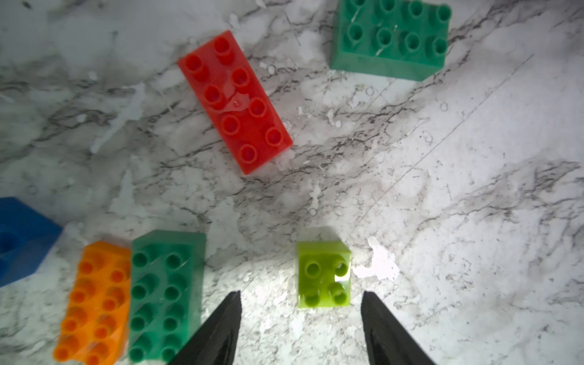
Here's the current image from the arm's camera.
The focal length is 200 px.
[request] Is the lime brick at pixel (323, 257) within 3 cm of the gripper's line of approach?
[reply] Yes.
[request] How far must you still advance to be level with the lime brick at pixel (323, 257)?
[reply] Roughly 2.1 cm.
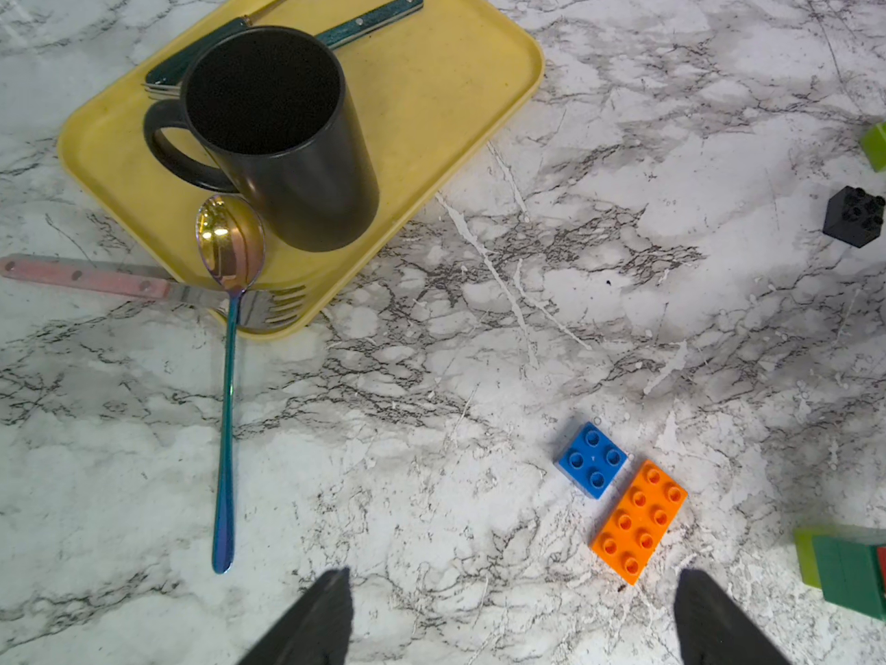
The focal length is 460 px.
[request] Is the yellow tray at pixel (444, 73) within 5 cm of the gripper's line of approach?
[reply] No.
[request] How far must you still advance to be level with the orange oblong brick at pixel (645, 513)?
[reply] Roughly 13.9 cm.
